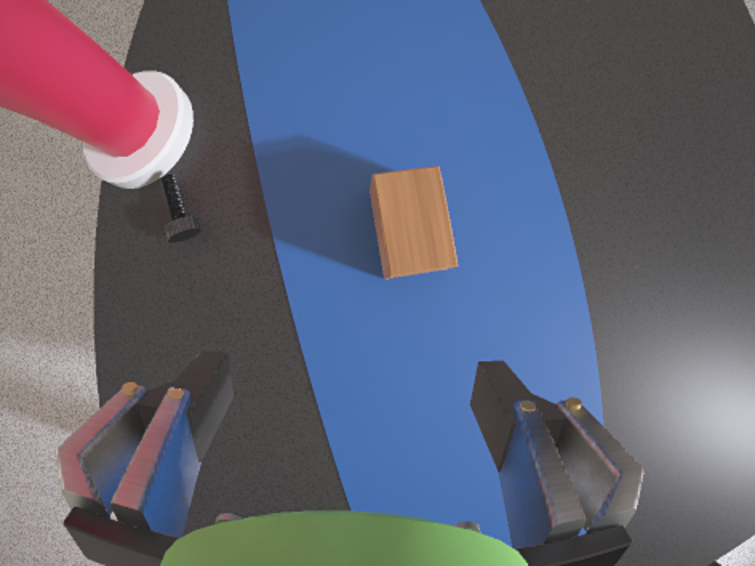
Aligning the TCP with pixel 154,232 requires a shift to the left.
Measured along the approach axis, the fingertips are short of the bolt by 11 centimetres.
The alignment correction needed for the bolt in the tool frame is 11 centimetres left and 4 centimetres up.
